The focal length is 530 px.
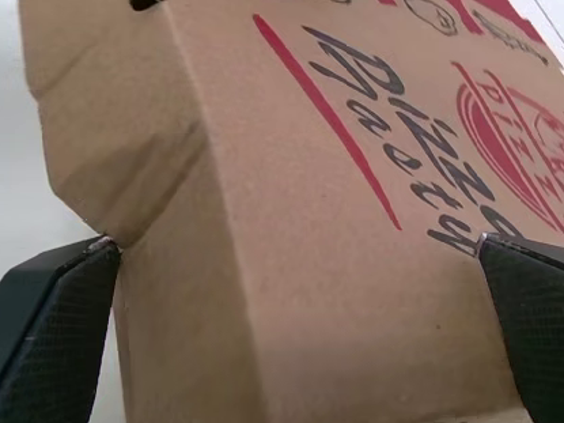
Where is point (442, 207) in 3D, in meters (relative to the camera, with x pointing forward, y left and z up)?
(0.116, -0.034, 0.001)

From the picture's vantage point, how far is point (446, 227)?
0.110 m

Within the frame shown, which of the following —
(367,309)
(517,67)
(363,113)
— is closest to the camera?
(367,309)

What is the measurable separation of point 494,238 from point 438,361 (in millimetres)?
27

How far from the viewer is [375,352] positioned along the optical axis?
8.1cm

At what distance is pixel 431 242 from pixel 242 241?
4.2cm

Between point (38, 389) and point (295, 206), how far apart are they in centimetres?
4.6

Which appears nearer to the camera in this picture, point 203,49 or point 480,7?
point 203,49

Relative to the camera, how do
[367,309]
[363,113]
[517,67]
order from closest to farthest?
[367,309] → [363,113] → [517,67]

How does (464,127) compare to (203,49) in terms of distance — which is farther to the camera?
(464,127)

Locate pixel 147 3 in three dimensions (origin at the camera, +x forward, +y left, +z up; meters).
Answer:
(0.108, 0.028, 0.043)

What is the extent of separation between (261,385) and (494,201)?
0.297 ft

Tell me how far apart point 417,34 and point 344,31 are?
0.039 meters

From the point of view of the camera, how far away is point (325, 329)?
0.078 meters

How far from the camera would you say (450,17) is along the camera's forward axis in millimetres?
200

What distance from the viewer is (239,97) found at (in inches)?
3.86

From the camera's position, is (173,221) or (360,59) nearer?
(173,221)

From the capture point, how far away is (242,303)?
0.075 meters

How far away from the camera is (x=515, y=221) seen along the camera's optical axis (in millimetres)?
136

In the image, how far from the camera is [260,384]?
0.070 meters

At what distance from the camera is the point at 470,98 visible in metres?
0.167

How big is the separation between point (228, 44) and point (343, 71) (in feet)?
0.123

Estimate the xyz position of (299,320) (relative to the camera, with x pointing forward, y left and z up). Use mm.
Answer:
(77, -2, -15)
